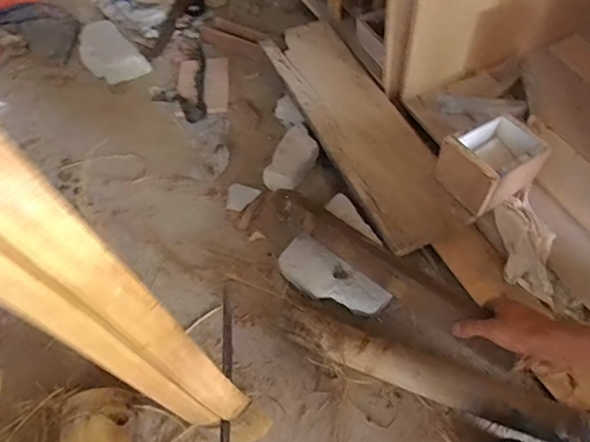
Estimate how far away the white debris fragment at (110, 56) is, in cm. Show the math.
Edge pixels: (84, 25), (138, 78)
Actual span ≈ 19.9 cm
Span in the image = sqrt((138 - 84)^2 + (78 - 25)^2) = 76 px
Focal length ≈ 480 px
Distance from the camera = focal length * actual span / span in the image = 480 * 19.9 / 76 = 125.7 cm
